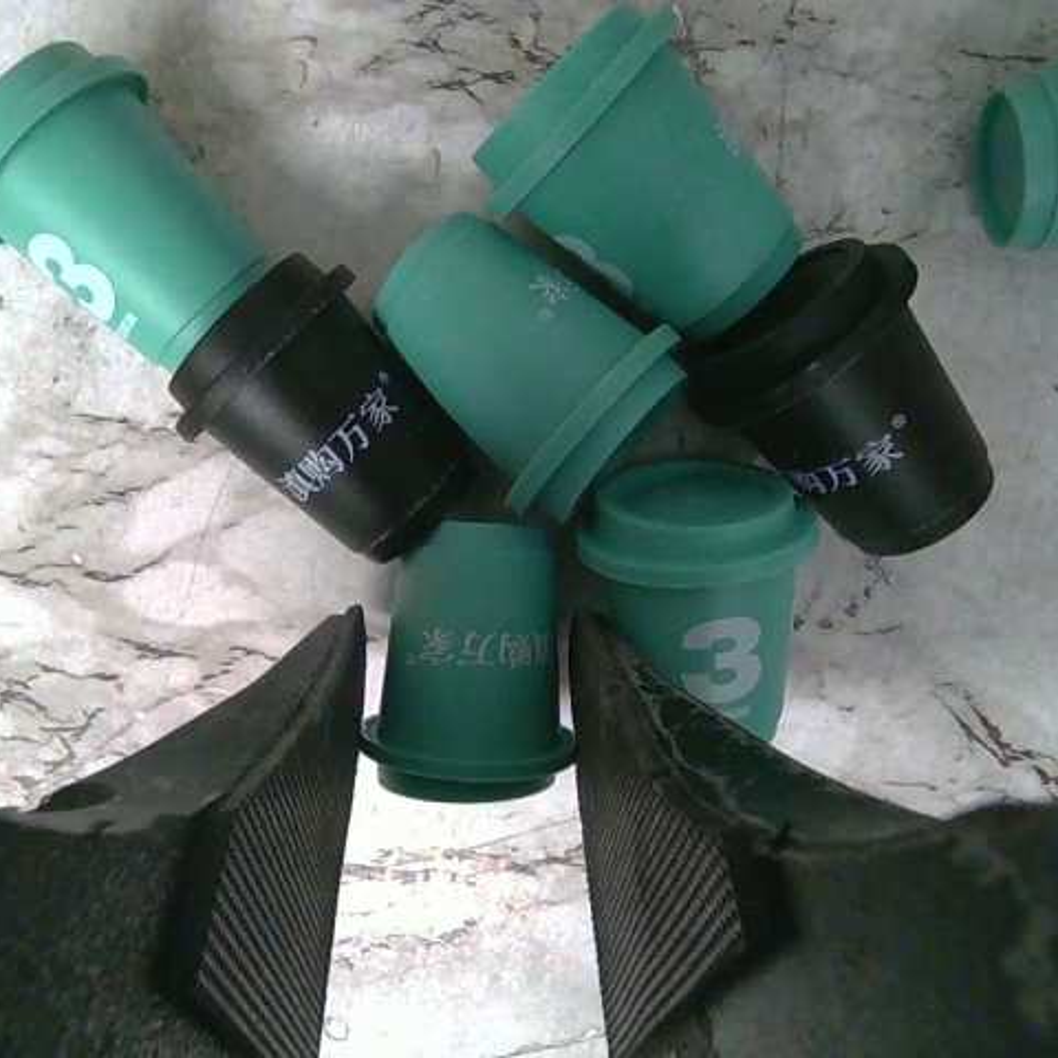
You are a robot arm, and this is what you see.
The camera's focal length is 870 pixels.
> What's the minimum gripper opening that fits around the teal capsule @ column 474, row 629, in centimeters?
about 2.8 centimeters
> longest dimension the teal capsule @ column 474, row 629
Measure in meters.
about 0.043 meters
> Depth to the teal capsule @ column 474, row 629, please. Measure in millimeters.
about 134 millimeters
